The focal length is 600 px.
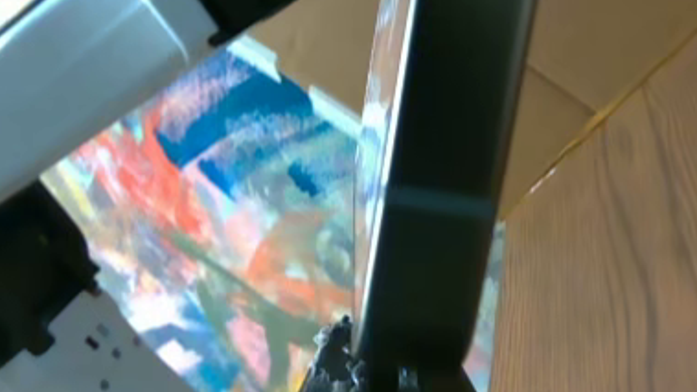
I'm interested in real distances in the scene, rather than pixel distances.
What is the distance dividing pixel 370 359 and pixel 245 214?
38.51 inches

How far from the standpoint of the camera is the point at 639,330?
0.46 meters

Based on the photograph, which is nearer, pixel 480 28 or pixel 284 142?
pixel 480 28

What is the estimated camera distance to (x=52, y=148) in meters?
0.26

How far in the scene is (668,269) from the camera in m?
0.46

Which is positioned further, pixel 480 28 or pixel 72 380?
pixel 72 380

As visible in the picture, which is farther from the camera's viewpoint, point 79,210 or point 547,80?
point 79,210

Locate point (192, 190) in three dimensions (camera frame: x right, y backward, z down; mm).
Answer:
(-269, -1046, -11)

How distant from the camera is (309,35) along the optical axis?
2.645ft

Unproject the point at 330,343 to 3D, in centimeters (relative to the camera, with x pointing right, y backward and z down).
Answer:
(-0.2, -8.7, 2.1)

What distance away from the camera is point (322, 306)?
3.621 ft

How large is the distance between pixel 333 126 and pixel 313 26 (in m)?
0.15

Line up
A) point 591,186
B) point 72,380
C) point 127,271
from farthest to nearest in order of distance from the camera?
point 127,271, point 591,186, point 72,380

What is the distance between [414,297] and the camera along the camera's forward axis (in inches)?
2.91

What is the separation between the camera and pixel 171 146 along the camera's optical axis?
1.01 metres

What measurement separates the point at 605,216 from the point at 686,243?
0.456 feet

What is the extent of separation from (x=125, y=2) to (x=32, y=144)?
8.2 centimetres

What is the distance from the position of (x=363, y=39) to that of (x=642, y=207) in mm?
411

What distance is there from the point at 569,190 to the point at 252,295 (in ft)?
2.14

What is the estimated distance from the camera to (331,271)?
3.428ft

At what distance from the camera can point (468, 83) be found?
6.8cm

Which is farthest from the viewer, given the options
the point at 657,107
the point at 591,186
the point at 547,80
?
the point at 547,80

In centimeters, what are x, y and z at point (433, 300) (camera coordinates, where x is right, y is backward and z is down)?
(1.0, -7.4, 1.3)
